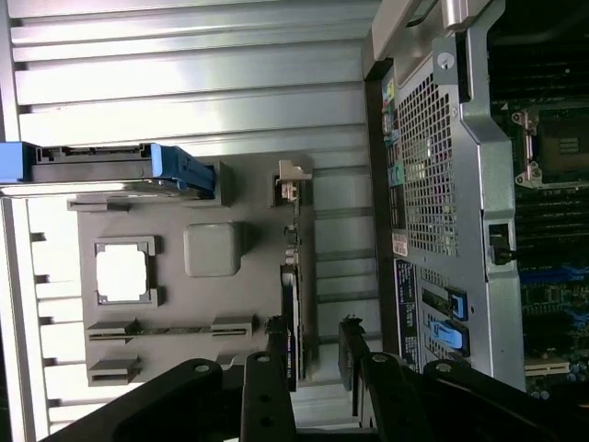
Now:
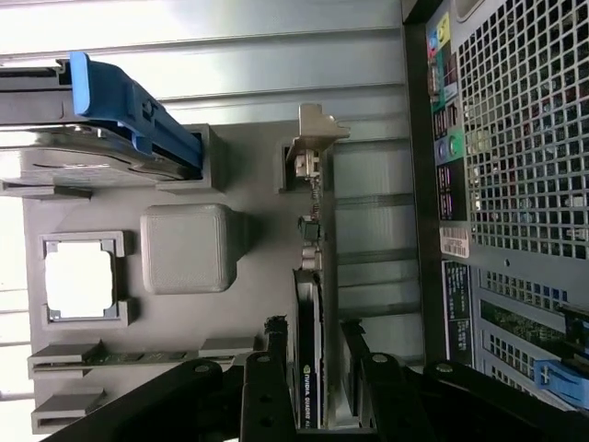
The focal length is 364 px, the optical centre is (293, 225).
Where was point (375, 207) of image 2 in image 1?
[345, 217]
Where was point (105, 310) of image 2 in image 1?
[140, 296]
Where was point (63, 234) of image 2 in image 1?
[108, 238]
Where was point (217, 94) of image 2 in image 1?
[223, 131]
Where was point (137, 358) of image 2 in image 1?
[164, 331]
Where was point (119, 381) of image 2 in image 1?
[150, 349]
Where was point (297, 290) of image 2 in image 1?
[282, 279]
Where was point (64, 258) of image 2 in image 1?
[110, 256]
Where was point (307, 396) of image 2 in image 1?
[288, 351]
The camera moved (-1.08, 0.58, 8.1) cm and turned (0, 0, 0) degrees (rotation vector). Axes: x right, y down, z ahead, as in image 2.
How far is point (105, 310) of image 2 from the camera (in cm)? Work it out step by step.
Match in image 1: (140, 296)
Lens distortion: small
Corrected for the turn = (140, 296) rotated by (0, 0, 0) degrees = (140, 296)
Shift in x = 140 - 105 = 35 px
Pixels from centre = 140 - 293 = -153 px
Depth = (focal length · move right - pixels from centre · move ahead) / shift = (364 · (-1.08) - (-153) · 8.1) / 35 = (-393.12 - (-1239.3)) / 35 = 846.18 / 35 = 24.2 cm
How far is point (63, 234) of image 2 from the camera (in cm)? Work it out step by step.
Match in image 1: (108, 238)
Lens distortion: small
Corrected for the turn = (108, 238) rotated by (0, 0, 0) degrees = (108, 238)
Shift in x = 108 - 63 = 45 px
Pixels from centre = 108 - 293 = -185 px
Depth = (focal length · move right - pixels from centre · move ahead) / shift = (364 · (-1.08) - (-185) · 8.1) / 45 = (-393.12 - (-1498.5)) / 45 = 1105.38 / 45 = 24.6 cm
